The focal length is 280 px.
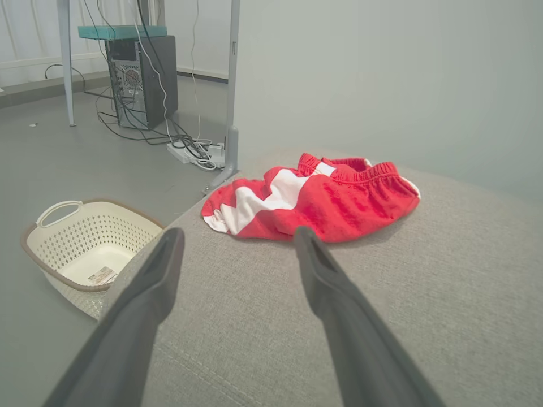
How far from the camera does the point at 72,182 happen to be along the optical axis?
42.16 inches

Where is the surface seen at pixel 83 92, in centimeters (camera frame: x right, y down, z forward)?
(-153.1, -91.0, 210.3)

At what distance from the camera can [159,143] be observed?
146.9 centimetres

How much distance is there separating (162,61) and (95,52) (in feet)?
3.561

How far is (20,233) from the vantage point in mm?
796

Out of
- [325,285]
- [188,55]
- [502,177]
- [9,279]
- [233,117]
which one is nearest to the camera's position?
[325,285]

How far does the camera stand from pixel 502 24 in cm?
62.8

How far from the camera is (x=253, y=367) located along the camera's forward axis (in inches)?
8.24

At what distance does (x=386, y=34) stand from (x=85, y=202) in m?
0.900

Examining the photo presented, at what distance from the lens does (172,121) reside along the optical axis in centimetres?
173.2

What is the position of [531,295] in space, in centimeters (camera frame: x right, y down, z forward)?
(24.0, 8.5, 27.3)

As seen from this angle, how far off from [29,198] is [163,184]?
0.491 m

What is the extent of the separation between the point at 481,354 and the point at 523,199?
358mm

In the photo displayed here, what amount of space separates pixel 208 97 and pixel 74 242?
1.844 m

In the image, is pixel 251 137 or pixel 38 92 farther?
pixel 38 92

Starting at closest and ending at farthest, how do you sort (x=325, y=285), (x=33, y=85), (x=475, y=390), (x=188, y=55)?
(x=325, y=285)
(x=475, y=390)
(x=33, y=85)
(x=188, y=55)

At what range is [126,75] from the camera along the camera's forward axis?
1411mm

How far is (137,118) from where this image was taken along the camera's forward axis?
1.531m

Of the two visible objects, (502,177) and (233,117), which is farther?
(233,117)

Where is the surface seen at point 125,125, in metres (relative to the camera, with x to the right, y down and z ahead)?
(-0.869, -0.465, 1.584)

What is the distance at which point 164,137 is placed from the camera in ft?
5.047

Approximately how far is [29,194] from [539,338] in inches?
53.76

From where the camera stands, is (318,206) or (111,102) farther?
(111,102)
